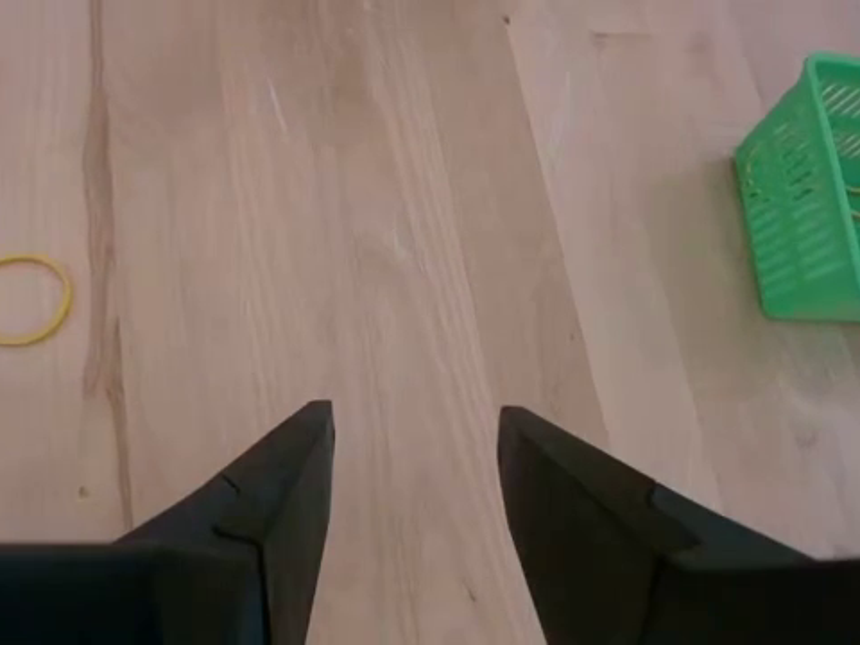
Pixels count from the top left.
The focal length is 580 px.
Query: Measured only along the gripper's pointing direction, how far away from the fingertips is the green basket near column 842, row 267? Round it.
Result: 12 cm along the approach axis.
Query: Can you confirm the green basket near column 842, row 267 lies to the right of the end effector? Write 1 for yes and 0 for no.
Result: 1
